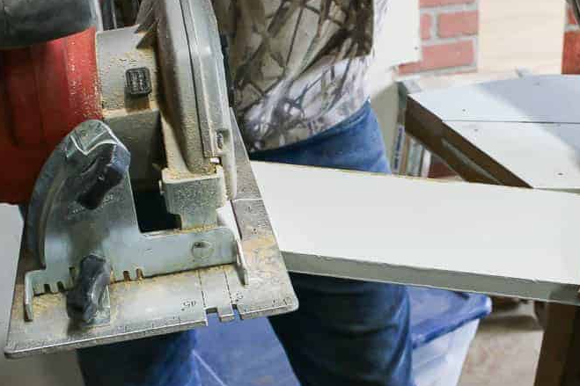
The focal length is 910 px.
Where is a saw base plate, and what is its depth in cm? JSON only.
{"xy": [165, 289], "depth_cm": 55.2}
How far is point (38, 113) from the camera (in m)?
0.543
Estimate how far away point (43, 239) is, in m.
0.544
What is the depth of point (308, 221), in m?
0.632
